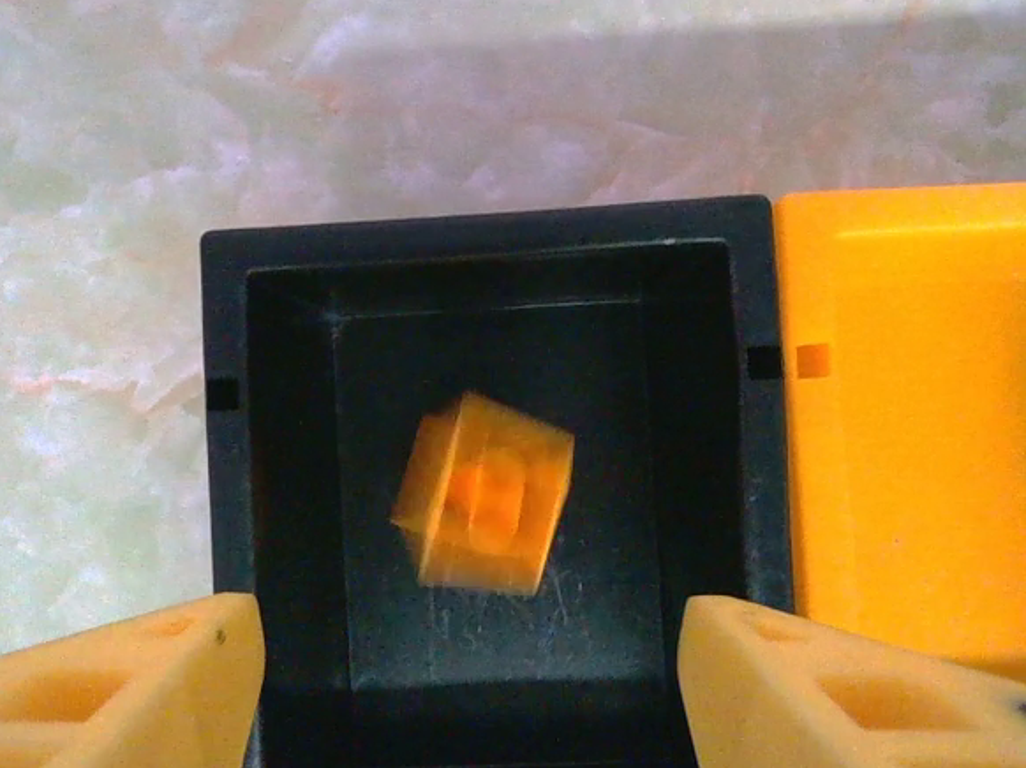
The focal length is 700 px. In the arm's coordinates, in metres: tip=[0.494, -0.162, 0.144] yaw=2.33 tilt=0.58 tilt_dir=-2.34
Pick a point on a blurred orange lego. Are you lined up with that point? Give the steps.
Blurred orange lego: pixel (483, 490)
Going straight down, the gripper lands at: (479, 506)
Offset right in the picture ≈ 0.001 m
Offset up in the picture ≈ 0.004 m
Picture right, in the arm's axes = (cos(yaw), sin(yaw)) = (cos(2.33), sin(2.33)) = (-0.688, 0.725)
Picture up, in the arm's axes = (-sin(yaw), cos(yaw)) = (-0.725, -0.688)
Move = offset right × picture right + offset up × picture up = 0.001 × (-0.688, 0.725) + 0.004 × (-0.725, -0.688) = (-0.004, -0.002) m
Target = tip + move = (0.494, -0.162) + (-0.004, -0.002) = (0.490, -0.164) m
Length of the move = √((-0.004)² + (-0.002)²) = 0.004 m
Lined up (within 0.02 m)? 0.004 < 0.02, so yes
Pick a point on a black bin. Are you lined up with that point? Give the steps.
Black bin: pixel (277, 476)
Going straight down, the gripper lands at: (479, 506)
Offset right in the picture ≈ -0.046 m
Offset up in the picture ≈ 0.009 m
Picture right, in the arm's axes = (cos(yaw), sin(yaw)) = (cos(2.33), sin(2.33)) = (-0.688, 0.725)
Picture up, in the arm's axes = (-sin(yaw), cos(yaw)) = (-0.725, -0.688)
Move = offset right × picture right + offset up × picture up = -0.046 × (-0.688, 0.725) + 0.009 × (-0.725, -0.688) = (0.025, -0.040) m
Target = tip + move = (0.494, -0.162) + (0.025, -0.040) = (0.519, -0.202) m
Length of the move = √(0.025² + (-0.040)²) = 0.047 m
Lined up (within 0.02 m)? 0.047 ≥ 0.02, so no
